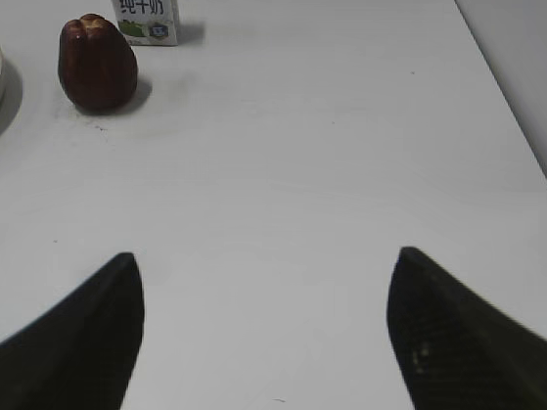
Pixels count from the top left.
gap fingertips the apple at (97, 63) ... 14.7 inches
